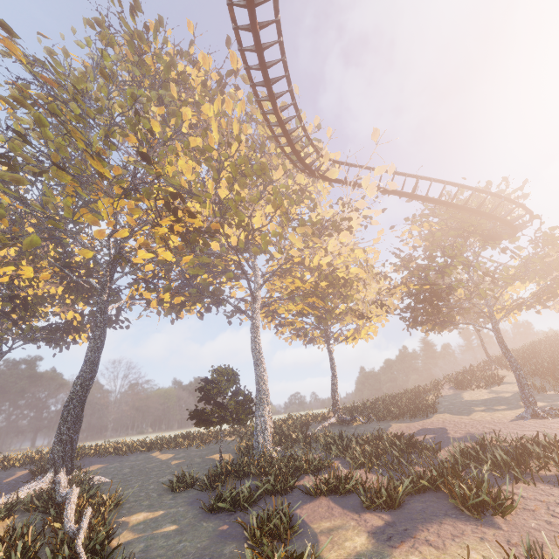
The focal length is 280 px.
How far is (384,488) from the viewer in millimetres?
11383

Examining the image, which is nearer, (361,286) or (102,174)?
(102,174)

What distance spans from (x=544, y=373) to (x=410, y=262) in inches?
668

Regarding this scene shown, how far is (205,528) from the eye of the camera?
36.3 feet

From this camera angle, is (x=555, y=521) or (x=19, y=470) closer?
(x=555, y=521)

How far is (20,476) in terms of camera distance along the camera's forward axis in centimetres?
2095

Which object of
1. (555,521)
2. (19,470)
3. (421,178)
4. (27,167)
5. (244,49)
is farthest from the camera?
(19,470)

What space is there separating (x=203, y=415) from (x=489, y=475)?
52.5 feet

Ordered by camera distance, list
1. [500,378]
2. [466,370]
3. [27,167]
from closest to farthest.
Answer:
[27,167], [500,378], [466,370]

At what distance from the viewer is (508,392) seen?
26.8 m

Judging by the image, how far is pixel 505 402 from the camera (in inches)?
960

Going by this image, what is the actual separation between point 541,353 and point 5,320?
2312 inches

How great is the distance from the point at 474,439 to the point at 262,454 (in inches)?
519

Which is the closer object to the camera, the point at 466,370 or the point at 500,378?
the point at 500,378

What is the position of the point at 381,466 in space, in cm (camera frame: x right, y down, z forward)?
(555, 1022, 1525)

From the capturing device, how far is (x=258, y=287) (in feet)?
87.0

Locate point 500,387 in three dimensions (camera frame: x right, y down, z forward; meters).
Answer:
(22.82, 11.12, 28.81)

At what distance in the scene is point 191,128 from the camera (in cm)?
3131

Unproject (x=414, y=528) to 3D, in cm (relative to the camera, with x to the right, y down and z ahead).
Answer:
(439, 811, 909)

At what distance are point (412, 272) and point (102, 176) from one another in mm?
25553

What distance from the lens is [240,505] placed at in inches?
471

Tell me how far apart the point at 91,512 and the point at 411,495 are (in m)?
11.7

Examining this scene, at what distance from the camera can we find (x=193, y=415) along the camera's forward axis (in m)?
19.1
